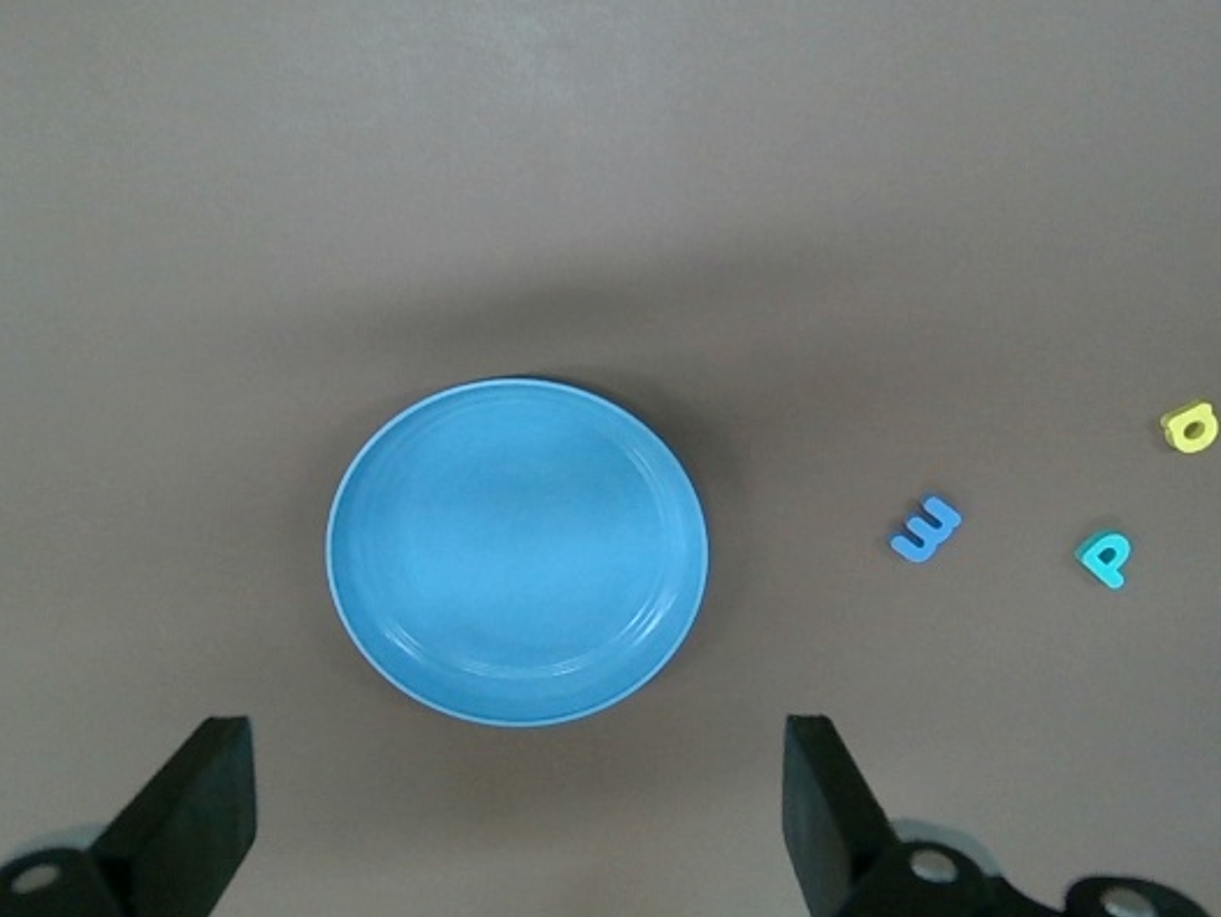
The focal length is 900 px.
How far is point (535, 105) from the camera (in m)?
0.43
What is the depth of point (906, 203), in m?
0.45
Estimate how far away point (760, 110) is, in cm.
43.5
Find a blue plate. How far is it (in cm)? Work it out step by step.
Position in the image: (516, 530)
Endpoints: (328, 552), (706, 552)
Size in pixels = 706 - 328 = 378 px
Physical size ≈ 19.6 cm
Depth = focal length * physical size / size in pixels = 900 * 19.6 / 378 = 46.7 cm
